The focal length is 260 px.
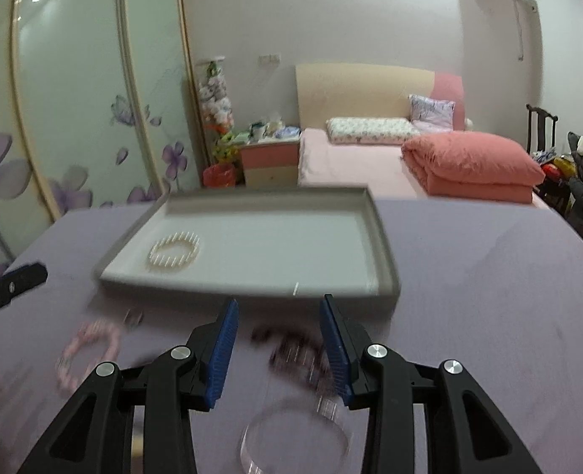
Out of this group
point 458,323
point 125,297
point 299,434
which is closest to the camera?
point 299,434

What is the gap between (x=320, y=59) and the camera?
1.73 m

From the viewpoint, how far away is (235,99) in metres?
1.95

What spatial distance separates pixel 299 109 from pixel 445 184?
1382 mm

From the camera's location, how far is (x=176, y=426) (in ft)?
0.15

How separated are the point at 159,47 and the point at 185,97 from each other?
20.60 inches

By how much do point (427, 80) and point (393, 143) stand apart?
80.1 centimetres

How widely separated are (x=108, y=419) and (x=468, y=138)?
1405mm

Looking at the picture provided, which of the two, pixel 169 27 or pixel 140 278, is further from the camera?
pixel 169 27

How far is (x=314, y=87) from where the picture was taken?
1.82 metres

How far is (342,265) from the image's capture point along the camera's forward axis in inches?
10.84

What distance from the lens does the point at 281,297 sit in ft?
0.67

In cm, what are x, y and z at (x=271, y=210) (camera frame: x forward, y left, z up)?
(38.2, 3.0, 3.9)

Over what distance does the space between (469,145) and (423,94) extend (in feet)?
3.70

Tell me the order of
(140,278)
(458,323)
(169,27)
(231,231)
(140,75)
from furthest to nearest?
(169,27) → (140,75) → (231,231) → (140,278) → (458,323)

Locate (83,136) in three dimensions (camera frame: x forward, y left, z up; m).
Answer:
(0.848, 0.953, 0.467)

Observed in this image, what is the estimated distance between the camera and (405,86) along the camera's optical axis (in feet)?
5.63

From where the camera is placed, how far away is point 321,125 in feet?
6.49

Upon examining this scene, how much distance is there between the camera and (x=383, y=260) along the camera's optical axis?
10.00 inches

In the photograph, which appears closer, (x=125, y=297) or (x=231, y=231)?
(x=125, y=297)

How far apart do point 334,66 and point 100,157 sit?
175.1 centimetres

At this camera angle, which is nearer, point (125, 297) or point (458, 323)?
point (458, 323)

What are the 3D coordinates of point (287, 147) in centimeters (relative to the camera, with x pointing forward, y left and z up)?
(183.4, 2.4, 65.6)
